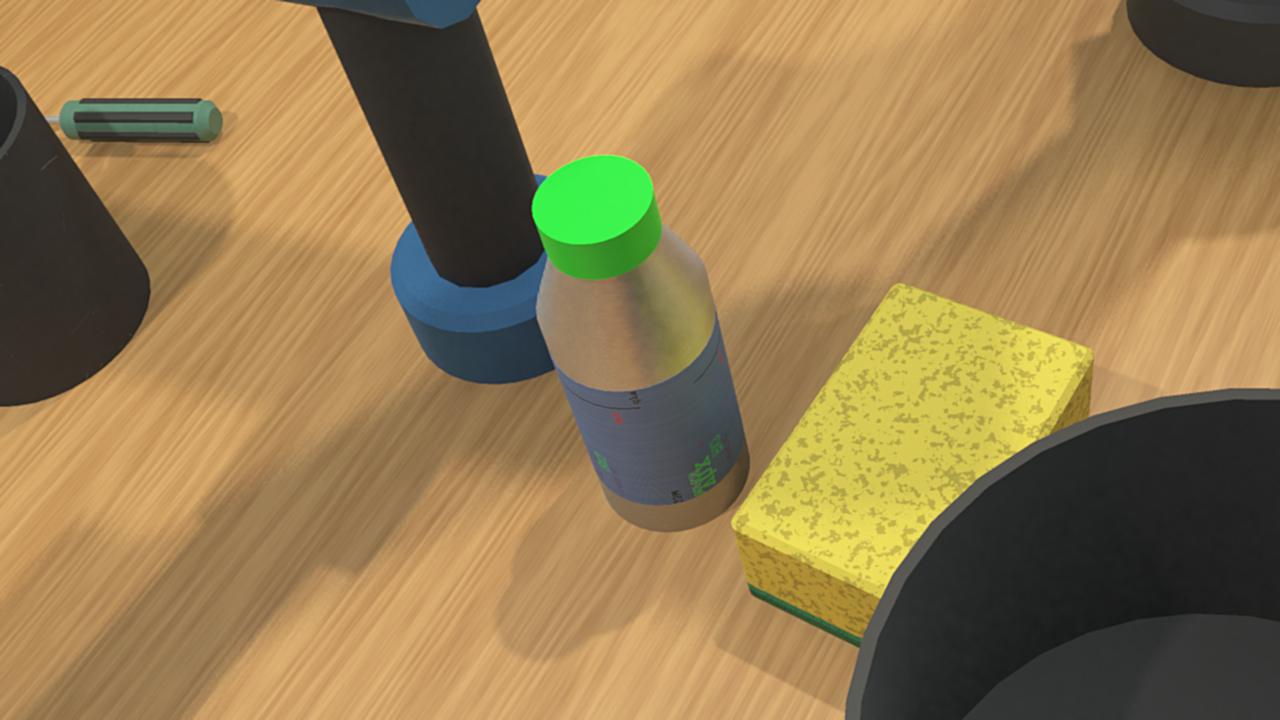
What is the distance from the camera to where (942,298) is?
417mm

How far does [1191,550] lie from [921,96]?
0.222 meters

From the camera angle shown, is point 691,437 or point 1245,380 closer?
point 691,437

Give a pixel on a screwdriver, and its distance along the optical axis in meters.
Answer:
(140, 120), 0.580 meters

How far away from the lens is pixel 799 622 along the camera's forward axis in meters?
0.405

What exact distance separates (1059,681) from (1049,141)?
0.664 feet

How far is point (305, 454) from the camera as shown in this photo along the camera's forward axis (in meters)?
0.477

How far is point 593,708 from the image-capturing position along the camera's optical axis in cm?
40.1

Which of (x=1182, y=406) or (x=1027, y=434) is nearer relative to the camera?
(x=1182, y=406)

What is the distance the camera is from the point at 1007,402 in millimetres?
391

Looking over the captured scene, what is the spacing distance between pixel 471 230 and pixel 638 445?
90 millimetres

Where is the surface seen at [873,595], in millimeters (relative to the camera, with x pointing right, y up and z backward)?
(58, -59, -366)

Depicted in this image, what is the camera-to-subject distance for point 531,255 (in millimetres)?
458

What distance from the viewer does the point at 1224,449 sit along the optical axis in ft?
1.070

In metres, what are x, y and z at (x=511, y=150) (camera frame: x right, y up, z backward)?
(-0.038, 0.062, -0.432)

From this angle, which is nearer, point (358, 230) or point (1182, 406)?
point (1182, 406)

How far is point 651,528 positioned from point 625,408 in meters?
0.061

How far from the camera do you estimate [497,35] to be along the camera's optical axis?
0.594 m

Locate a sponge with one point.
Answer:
(898,450)
